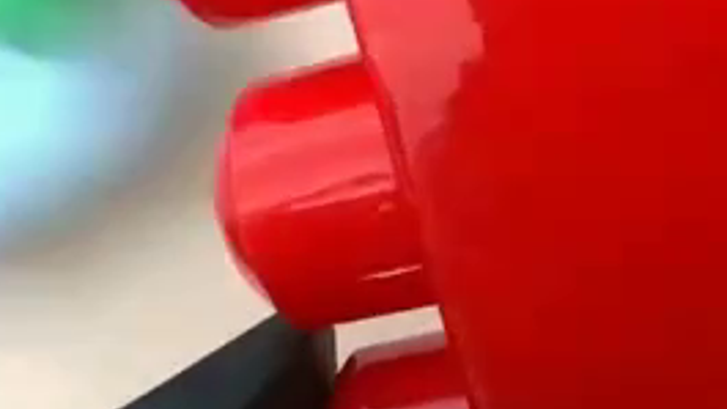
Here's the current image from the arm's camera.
### From where this photo was taken, how far away is the point at x=528, y=105 in centimetres? Answer in a sentence.
In camera coordinates, the point at x=528, y=105 has a depth of 7.5 cm.

### Tell me the depth offset from the point at x=555, y=9 to the point at x=187, y=152. Answer in centimetres. Answer in a sentence.
Subtracting the depth of the point at x=555, y=9 from that of the point at x=187, y=152 gives 19.6 cm.

### distance from camera to the point at x=541, y=48 in centimetres? Answer in a sentence.
The camera sees the point at x=541, y=48 at a depth of 7.3 cm.

### For this image, determine the depth of the point at x=165, y=122. Answer in centimetres. Answer in a sentence.
The estimated depth of the point at x=165, y=122 from the camera is 26.9 cm.

### Need depth of the point at x=506, y=152 from the camera. Answer in centimetres. Answer in a sentence.
From where the picture was taken, the point at x=506, y=152 is about 7.6 cm away.

### From this vantage point, how far off is the point at x=684, y=281 in centimetres? Answer in a sentence.
Seen from the camera, the point at x=684, y=281 lies at a depth of 7.6 cm.

### What's the as-the-crow-flies distance from the point at x=555, y=9 to the point at x=165, y=122 in centimetres? Answer in a sentence.
The 3D distance between the point at x=555, y=9 and the point at x=165, y=122 comes to 21.0 cm.

